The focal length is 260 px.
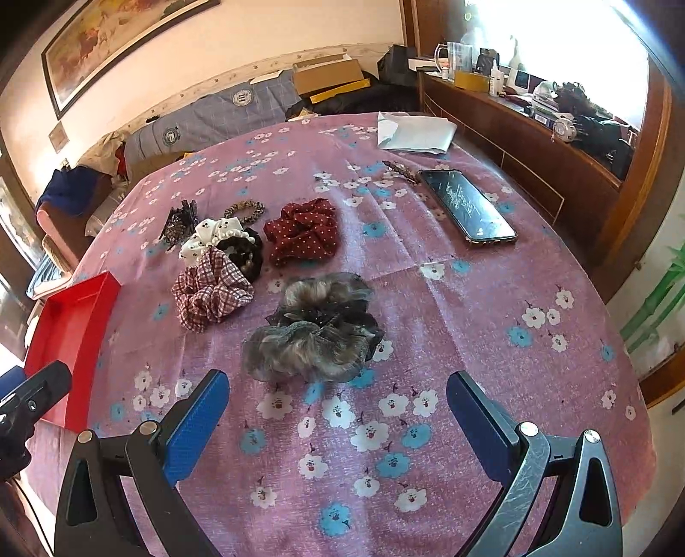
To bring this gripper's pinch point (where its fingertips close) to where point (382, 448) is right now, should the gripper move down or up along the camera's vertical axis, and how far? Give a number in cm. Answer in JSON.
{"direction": "down", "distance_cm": 7.0}

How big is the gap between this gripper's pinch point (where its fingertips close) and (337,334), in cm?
3.4

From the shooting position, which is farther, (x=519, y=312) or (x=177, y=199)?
(x=177, y=199)

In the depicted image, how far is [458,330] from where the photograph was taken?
204 millimetres

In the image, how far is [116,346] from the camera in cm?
23.6

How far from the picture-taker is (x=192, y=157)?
1.935ft

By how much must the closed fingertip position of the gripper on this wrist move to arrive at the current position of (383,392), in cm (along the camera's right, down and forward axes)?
(3.2, 3.5, 5.5)

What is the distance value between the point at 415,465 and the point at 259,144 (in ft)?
2.143

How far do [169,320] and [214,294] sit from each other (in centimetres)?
8.7

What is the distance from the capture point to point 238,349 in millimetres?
219

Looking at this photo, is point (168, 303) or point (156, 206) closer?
point (168, 303)

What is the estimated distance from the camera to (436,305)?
22.1 centimetres

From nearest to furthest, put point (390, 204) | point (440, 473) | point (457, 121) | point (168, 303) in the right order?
point (440, 473) < point (168, 303) < point (390, 204) < point (457, 121)

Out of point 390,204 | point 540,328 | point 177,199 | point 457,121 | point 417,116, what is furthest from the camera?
point 457,121

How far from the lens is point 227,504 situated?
13.8cm

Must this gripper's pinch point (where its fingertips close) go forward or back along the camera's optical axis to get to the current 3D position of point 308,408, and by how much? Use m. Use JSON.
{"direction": "forward", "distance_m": 0.053}

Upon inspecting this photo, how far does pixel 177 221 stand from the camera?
0.315m

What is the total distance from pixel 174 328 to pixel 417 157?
0.436 metres

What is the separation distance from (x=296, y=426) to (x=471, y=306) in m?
0.178

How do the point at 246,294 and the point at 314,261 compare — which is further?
the point at 314,261

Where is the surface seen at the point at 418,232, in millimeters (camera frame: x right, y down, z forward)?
(90, -71, 278)

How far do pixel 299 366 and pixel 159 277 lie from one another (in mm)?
268

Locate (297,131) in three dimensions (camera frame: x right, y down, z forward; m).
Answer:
(-0.097, -0.392, 0.535)

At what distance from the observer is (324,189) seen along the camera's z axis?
1.137ft

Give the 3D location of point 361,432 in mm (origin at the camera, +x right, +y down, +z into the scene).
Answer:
(16, 97, 168)

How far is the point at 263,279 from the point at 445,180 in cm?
27.8

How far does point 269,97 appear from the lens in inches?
47.01
